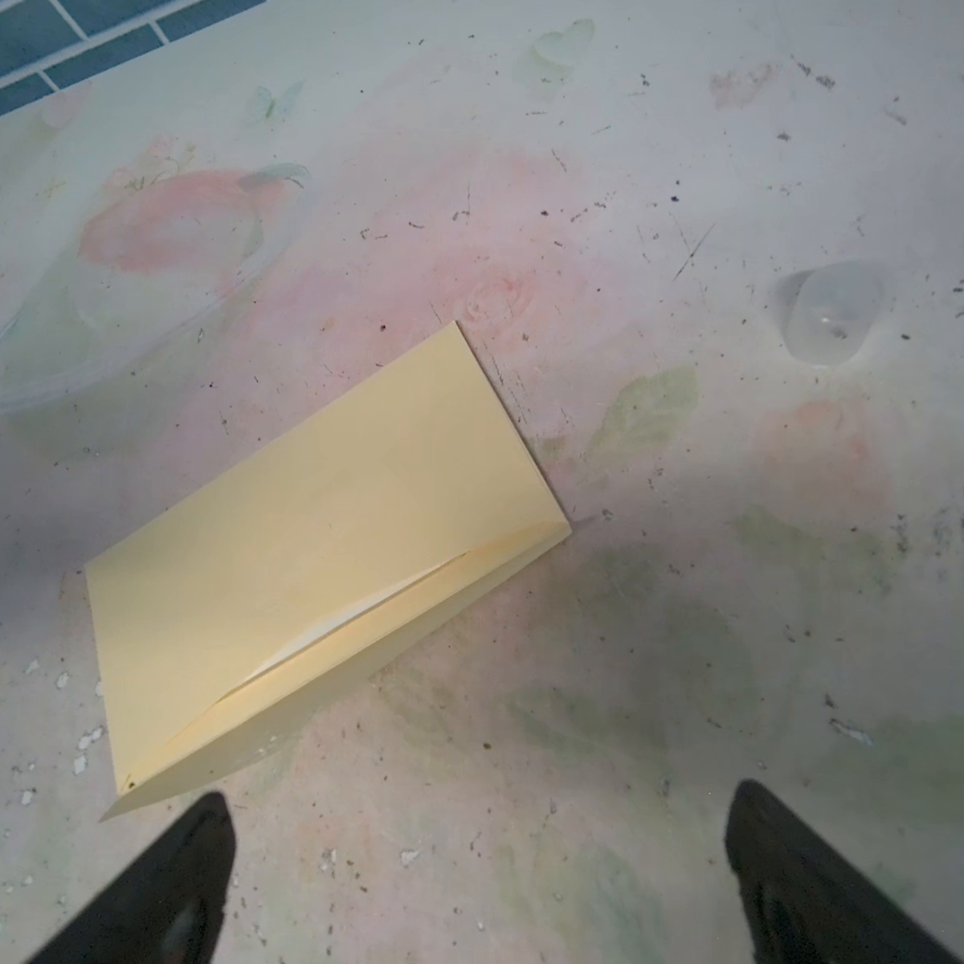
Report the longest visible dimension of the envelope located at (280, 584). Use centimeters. 22.2
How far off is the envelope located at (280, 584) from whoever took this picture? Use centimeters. 24.3
